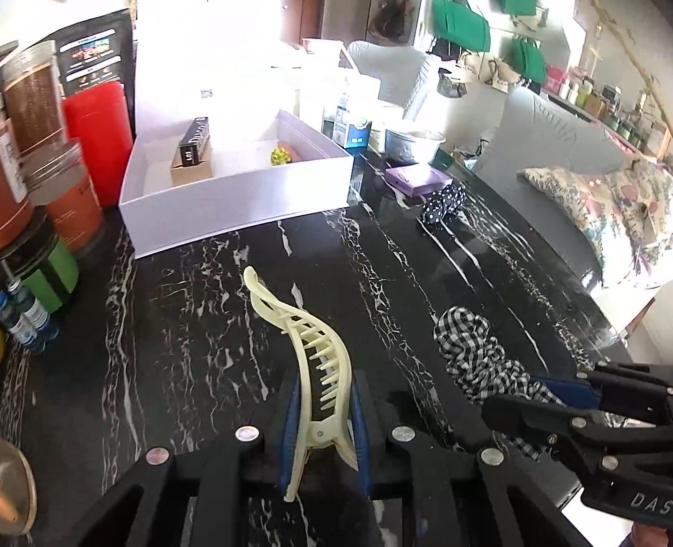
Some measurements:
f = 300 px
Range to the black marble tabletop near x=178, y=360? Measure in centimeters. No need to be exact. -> 17cm
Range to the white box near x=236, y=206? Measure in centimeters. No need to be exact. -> 25cm
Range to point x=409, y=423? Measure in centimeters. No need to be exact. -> 16cm
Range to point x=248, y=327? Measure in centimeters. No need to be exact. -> 20cm
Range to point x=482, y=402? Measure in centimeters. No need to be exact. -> 12cm
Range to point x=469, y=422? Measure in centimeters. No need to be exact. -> 16cm
